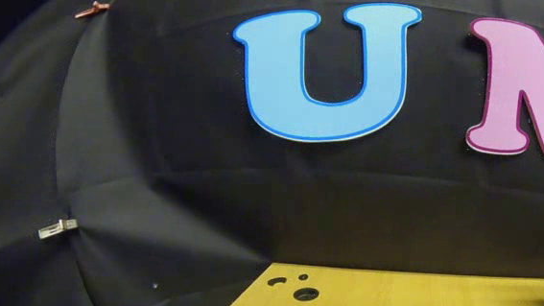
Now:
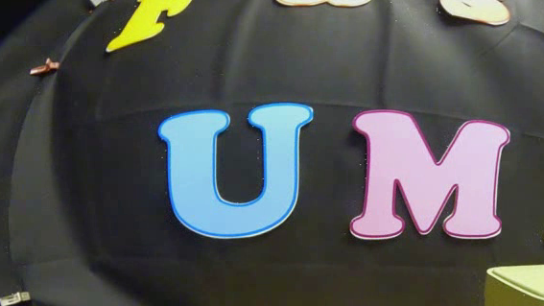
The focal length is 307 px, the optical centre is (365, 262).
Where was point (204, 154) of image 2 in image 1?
[290, 53]
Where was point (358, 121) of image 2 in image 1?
[476, 26]
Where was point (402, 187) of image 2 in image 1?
[528, 100]
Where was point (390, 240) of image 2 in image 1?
[511, 157]
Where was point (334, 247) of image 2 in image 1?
[444, 159]
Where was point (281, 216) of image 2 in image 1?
[384, 117]
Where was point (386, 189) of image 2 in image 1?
[510, 99]
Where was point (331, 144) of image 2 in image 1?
[443, 48]
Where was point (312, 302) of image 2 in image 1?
[411, 226]
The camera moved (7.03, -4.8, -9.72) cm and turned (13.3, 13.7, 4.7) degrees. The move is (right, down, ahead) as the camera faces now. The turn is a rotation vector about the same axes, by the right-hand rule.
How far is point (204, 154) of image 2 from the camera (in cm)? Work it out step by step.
Match in image 1: (290, 53)
Lens distortion: too large to triangulate
Depth by eye ≈ 53.8 cm
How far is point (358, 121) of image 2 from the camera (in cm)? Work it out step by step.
Match in image 1: (476, 26)
Lens distortion: too large to triangulate
Depth by eye ≈ 57.4 cm
